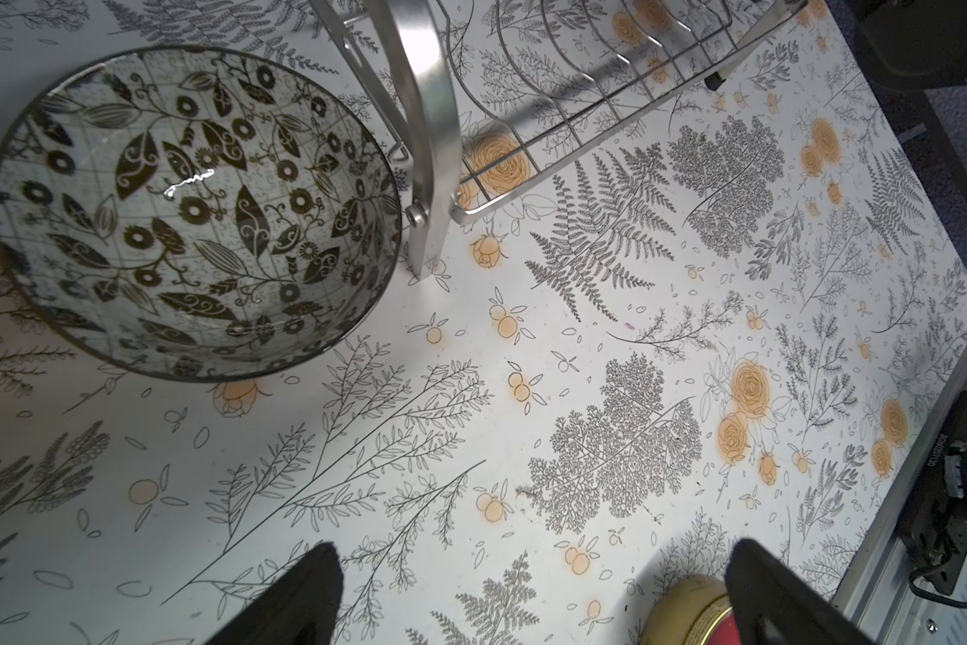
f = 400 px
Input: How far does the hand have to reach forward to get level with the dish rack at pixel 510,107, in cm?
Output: 24.1 cm
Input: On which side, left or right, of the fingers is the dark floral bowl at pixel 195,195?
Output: left
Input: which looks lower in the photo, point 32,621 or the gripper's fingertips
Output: point 32,621
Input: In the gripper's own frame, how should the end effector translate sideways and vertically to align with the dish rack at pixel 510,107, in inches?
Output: left 0.5 in, up 3.7 in
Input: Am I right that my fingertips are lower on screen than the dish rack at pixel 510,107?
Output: yes
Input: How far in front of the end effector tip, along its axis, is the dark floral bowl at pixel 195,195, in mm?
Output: 120 mm
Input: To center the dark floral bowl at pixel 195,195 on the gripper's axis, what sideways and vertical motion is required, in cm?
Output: left 14.7 cm, up 5.9 cm
